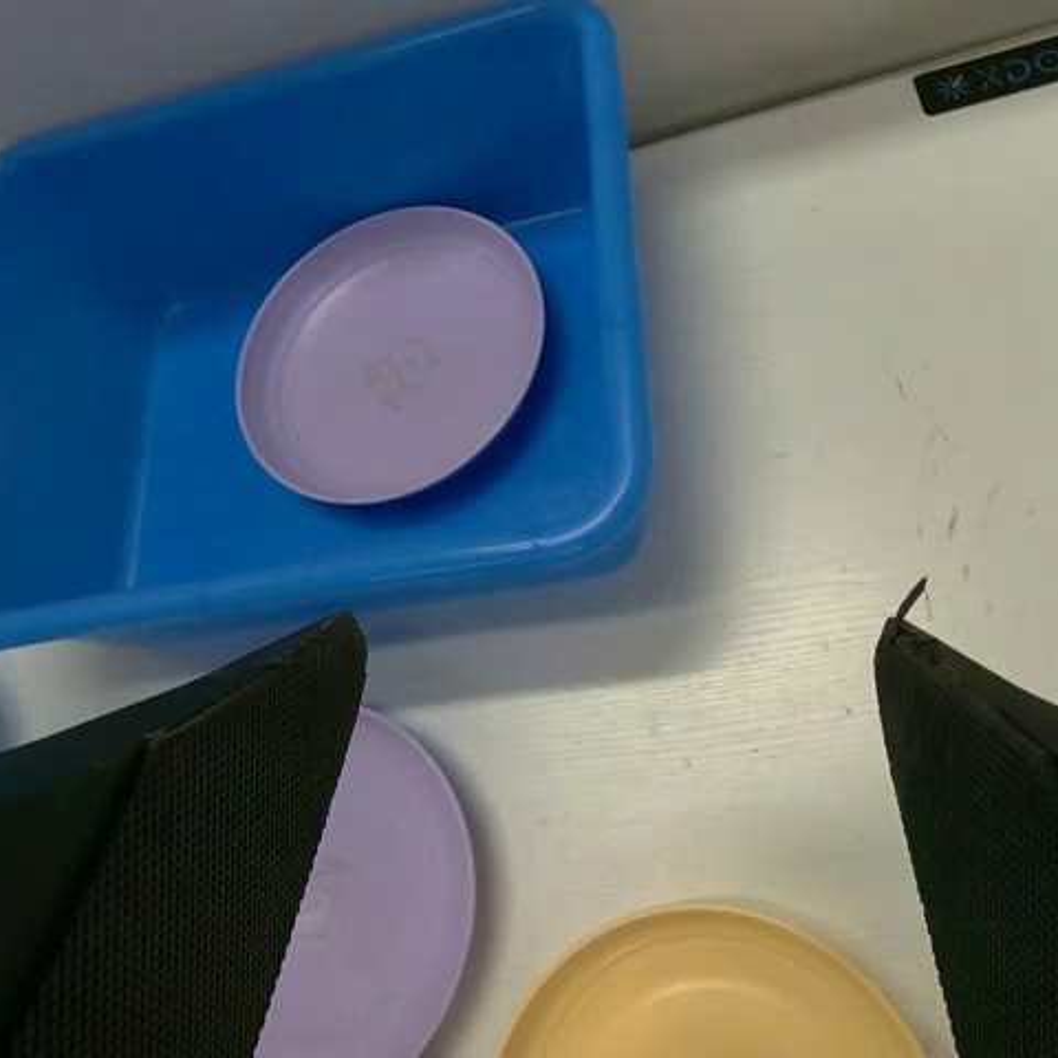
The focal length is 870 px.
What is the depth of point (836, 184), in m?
0.51
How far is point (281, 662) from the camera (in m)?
0.12
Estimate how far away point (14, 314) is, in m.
0.51
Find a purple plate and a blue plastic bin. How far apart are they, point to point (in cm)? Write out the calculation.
Purple plate: at (391, 353), depth ≈ 52.9 cm
Blue plastic bin: at (120, 243), depth ≈ 54.3 cm
Offset across the image ≈ 19.4 cm
Depth offset = 54.3 - 52.9 = 1.4 cm
Distance = √(offset across the image² + depth offset²) = √(19.4² + 1.4²) = 19.5 cm
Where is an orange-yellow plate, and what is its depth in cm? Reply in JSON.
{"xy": [688, 981], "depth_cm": 38.5}
